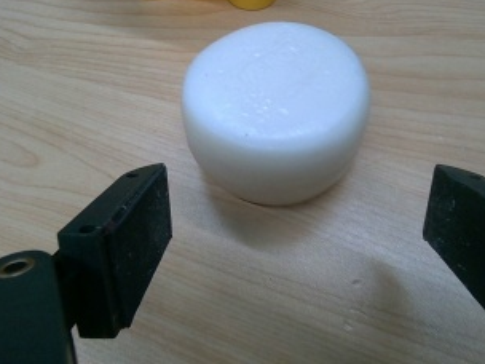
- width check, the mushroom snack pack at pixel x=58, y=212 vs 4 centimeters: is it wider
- I'd need a view that shows the mushroom snack pack, and this one doesn't.
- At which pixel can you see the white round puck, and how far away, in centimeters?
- x=275, y=107, 11 centimeters
